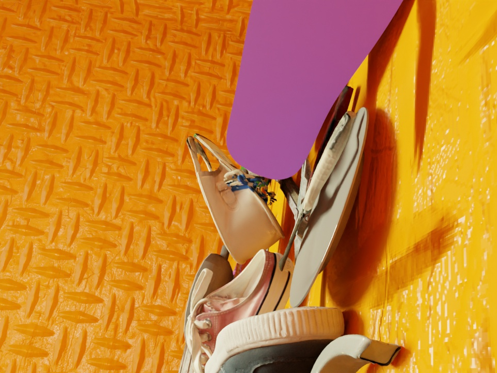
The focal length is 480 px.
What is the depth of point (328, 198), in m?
0.40
